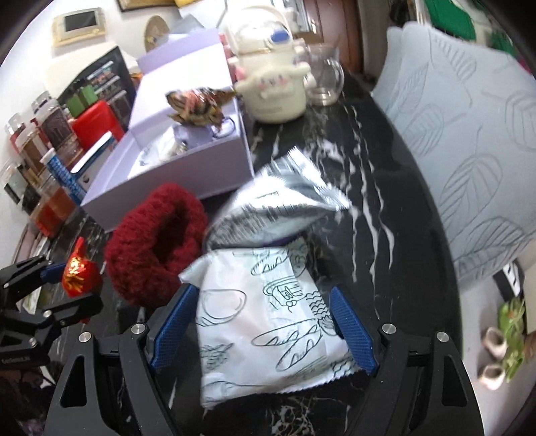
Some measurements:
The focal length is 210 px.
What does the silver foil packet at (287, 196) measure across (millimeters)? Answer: 42 millimeters
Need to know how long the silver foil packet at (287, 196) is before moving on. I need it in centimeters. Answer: 8.4 centimeters
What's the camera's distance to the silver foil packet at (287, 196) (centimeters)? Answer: 10.9 centimeters
